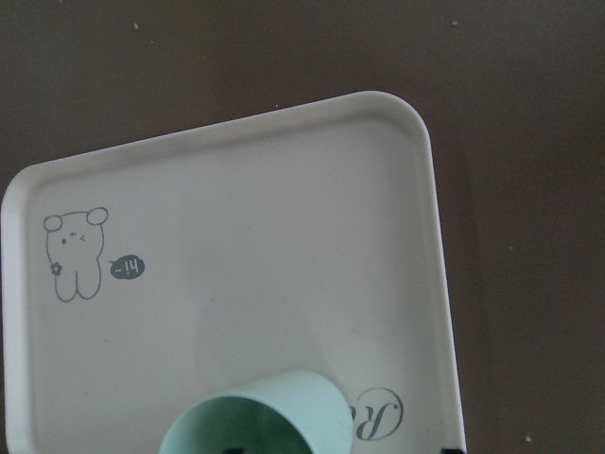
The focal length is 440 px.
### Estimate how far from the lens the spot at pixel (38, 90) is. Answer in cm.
33.8 cm

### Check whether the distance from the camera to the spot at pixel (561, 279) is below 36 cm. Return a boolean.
True

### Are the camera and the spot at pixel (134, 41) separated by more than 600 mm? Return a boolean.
False

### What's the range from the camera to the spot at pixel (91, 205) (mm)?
310 mm

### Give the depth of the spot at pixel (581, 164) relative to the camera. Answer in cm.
21.1 cm

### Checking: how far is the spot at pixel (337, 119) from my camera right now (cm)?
25.2 cm

